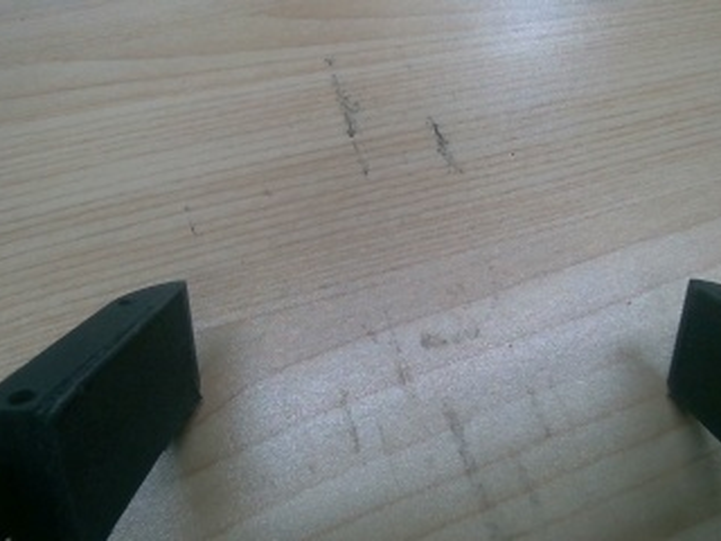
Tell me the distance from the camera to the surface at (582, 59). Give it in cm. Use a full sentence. From the viewpoint of this photo, the surface at (582, 59) is 13.4 cm away.
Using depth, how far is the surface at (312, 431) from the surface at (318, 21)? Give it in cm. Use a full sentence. From the surface at (312, 431) to the surface at (318, 21) it is 11.6 cm.
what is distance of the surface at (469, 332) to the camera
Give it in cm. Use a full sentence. The surface at (469, 332) lies at roughly 10.1 cm from the camera.
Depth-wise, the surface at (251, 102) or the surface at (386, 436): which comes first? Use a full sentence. Of the two, the surface at (251, 102) and the surface at (386, 436), the one nearest the camera is the surface at (386, 436).
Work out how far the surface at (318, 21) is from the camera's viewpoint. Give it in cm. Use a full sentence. Judging by eye, the surface at (318, 21) is 14.4 cm from the camera.
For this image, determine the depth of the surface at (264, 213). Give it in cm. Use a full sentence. The estimated depth of the surface at (264, 213) from the camera is 11.6 cm.
